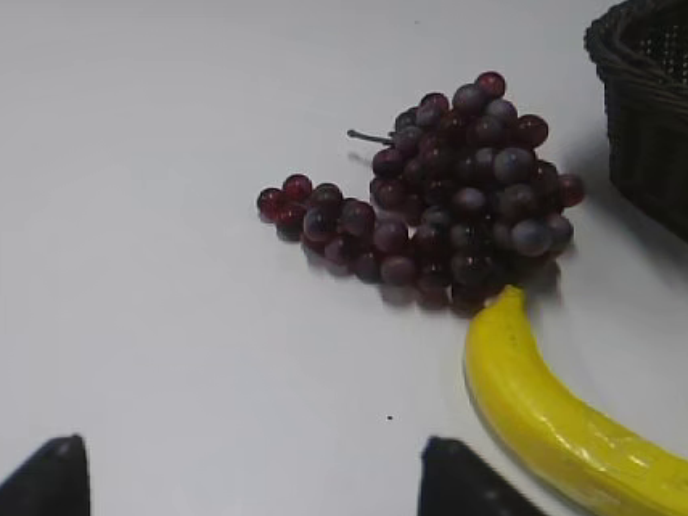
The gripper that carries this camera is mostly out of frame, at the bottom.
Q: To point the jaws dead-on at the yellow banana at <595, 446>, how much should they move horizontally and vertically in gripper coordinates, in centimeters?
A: The gripper should go 15.0 centimeters right and 11.2 centimeters down.
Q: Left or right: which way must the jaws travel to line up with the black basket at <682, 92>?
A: Easy: right.
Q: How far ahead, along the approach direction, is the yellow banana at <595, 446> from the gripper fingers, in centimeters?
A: About 19.7 centimeters along the axis.
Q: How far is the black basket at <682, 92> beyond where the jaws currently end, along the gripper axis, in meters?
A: Looks like 0.302 meters.
